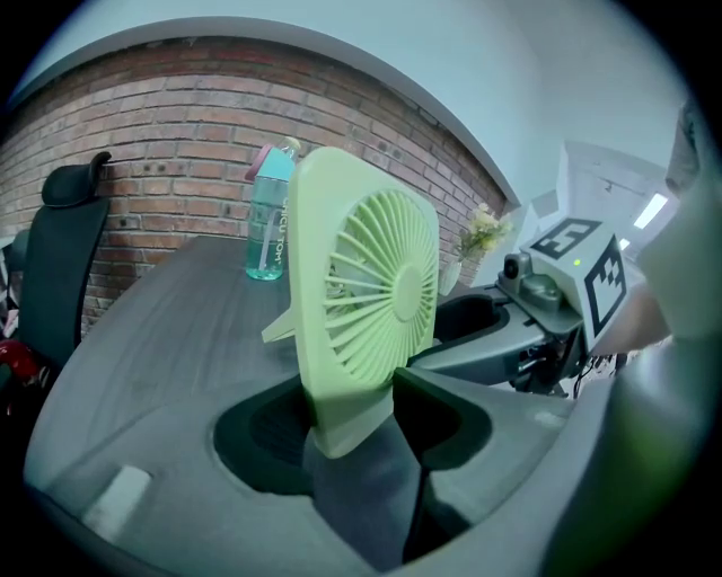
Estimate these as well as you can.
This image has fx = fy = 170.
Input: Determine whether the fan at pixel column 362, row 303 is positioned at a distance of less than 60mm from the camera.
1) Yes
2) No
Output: 2
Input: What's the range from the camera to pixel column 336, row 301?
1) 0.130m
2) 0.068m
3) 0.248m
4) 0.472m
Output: 2
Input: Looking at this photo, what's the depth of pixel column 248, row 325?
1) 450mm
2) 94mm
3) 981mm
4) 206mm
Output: 4
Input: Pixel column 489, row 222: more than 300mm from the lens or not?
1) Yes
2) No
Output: 1
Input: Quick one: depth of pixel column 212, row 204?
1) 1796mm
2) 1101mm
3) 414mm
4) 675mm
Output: 3
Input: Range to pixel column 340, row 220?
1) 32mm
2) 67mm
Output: 2
